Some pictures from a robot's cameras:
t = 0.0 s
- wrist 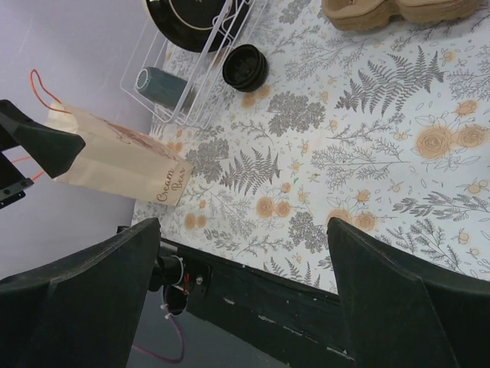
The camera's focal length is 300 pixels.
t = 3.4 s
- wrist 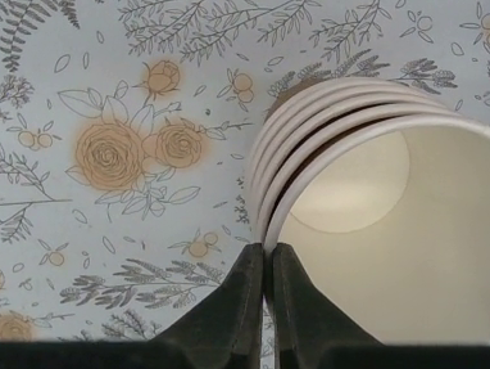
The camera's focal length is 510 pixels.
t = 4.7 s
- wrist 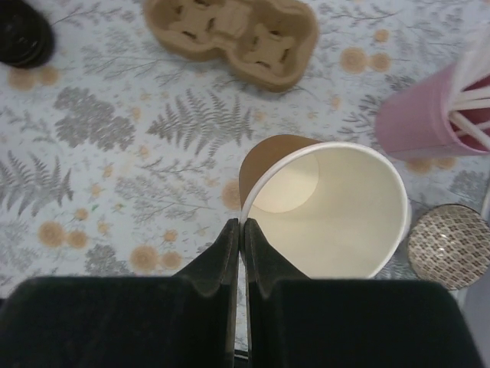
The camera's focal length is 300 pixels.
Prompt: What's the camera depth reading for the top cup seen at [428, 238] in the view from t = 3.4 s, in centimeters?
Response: 20.4 centimetres

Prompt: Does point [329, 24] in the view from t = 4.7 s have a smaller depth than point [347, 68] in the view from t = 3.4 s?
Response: No

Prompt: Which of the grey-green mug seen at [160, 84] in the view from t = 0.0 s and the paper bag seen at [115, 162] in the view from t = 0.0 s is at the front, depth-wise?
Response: The paper bag

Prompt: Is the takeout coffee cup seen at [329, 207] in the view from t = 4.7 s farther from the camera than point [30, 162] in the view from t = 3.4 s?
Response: No

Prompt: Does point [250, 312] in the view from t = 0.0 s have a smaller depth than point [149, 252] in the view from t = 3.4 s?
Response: No

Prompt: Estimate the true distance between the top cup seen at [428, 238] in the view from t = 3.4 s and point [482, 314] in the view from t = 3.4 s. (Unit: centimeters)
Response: 4.3 centimetres

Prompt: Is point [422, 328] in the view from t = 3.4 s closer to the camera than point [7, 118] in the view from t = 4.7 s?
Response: Yes

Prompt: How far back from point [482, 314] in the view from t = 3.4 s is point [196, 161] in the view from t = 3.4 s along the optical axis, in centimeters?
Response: 13.3 centimetres

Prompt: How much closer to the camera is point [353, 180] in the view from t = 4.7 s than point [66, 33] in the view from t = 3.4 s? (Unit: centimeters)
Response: 9.0 centimetres

